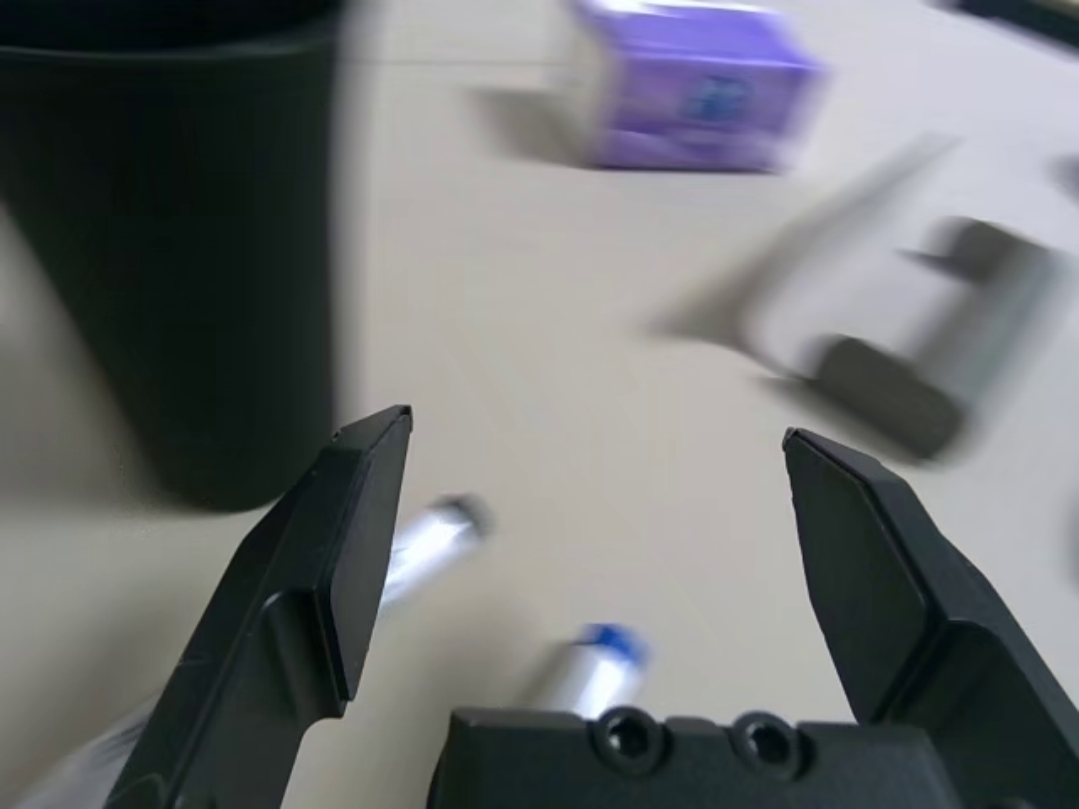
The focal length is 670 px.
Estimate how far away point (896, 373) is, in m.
0.23
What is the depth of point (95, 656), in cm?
16.2
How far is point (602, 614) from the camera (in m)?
0.19
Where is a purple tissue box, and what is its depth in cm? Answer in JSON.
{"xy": [671, 85], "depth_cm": 33.0}
